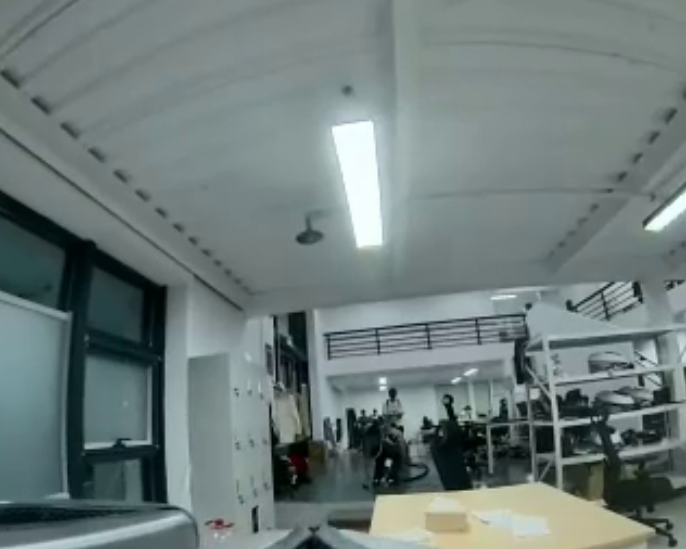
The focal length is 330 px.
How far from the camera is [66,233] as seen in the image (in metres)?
1.88

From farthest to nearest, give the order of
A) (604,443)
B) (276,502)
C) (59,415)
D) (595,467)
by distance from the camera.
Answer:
(276,502)
(595,467)
(604,443)
(59,415)

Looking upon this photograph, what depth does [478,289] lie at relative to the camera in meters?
3.66

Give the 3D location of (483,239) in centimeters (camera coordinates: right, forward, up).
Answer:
(136.8, 321.8, 37.8)

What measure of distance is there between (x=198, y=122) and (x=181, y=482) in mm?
2537

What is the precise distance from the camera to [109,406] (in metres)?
1.94

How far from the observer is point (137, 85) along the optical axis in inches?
56.91

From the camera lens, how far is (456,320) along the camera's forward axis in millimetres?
5666

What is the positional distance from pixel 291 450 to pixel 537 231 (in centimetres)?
391.0

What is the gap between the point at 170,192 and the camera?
2187mm

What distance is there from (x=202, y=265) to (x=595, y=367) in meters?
4.07

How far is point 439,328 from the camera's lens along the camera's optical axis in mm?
5656

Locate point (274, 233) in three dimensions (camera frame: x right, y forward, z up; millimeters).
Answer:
(-580, 2852, 366)

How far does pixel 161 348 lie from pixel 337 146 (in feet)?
7.11

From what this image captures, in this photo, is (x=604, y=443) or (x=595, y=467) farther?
(x=595, y=467)

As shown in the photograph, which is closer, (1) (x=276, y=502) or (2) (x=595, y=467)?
(2) (x=595, y=467)

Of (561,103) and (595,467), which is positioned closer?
(561,103)

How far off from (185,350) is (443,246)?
2609 millimetres

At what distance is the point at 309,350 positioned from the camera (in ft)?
17.73

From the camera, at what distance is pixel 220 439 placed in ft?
7.12

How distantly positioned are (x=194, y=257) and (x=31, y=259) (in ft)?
4.36

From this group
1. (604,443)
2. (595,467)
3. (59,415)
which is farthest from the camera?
(595,467)

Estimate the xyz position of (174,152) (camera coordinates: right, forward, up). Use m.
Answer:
(-0.992, 1.893, 0.781)
